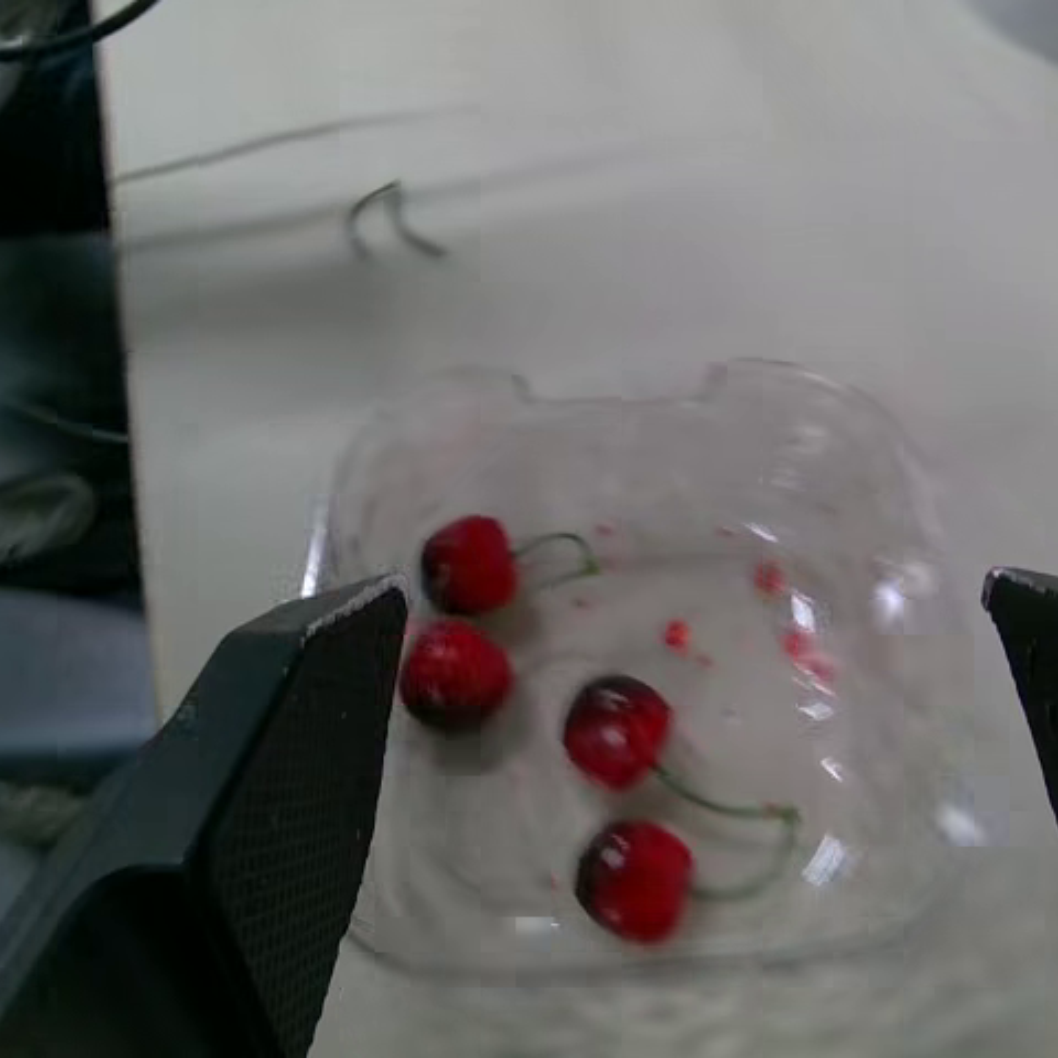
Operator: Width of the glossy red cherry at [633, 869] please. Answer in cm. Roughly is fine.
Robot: About 3cm, judging by the image.
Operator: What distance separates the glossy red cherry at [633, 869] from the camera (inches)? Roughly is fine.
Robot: About 9in from the camera.
